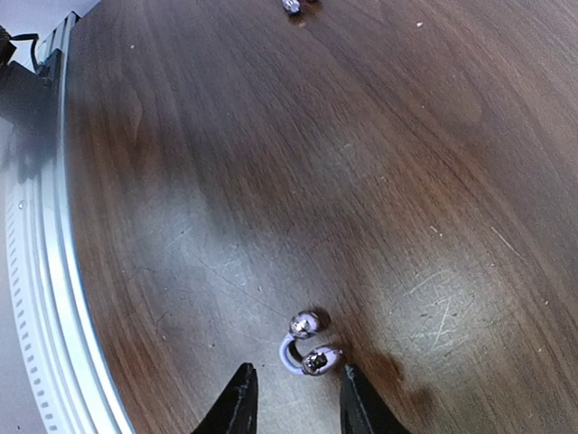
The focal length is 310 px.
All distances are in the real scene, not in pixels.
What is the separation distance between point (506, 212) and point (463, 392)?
86 millimetres

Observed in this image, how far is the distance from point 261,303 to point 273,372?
35 mm

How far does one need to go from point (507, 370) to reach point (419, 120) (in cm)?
13.0

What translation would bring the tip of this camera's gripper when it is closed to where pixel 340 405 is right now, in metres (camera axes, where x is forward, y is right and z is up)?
(0.031, 0.020, -0.034)

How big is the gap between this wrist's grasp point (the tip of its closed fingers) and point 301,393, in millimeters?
48

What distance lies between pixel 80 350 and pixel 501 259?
26.9cm

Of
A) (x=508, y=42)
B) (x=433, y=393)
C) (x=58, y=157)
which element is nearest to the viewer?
(x=433, y=393)

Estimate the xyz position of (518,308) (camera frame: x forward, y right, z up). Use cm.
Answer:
(11.0, 10.4, -4.3)

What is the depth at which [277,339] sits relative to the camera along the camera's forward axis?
0.138 meters

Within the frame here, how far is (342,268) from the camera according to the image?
0.138 m

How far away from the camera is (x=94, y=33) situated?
0.274m

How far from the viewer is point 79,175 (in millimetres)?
210

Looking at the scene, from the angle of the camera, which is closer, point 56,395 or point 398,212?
point 398,212

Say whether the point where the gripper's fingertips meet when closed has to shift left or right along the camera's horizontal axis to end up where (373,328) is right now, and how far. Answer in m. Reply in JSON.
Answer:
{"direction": "right", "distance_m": 0.034}

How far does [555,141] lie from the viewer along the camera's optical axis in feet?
0.389

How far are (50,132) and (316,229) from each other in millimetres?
291

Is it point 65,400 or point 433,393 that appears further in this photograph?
point 65,400

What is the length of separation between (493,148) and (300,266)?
0.373ft

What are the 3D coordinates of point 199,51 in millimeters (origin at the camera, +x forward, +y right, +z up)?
(200, -71, 123)

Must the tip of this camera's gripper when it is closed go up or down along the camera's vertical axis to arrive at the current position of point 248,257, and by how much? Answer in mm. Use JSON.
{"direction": "up", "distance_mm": 34}

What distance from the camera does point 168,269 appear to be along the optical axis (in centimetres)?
16.4

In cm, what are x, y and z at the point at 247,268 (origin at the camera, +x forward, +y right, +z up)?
(15.0, -2.3, -2.7)

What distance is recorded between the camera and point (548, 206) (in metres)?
0.115

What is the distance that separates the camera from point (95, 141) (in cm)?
21.3

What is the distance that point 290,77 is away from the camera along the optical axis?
170mm

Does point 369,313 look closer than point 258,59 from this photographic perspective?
Yes

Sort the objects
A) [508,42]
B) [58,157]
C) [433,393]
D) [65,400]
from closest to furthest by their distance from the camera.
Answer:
[433,393] < [508,42] < [65,400] < [58,157]
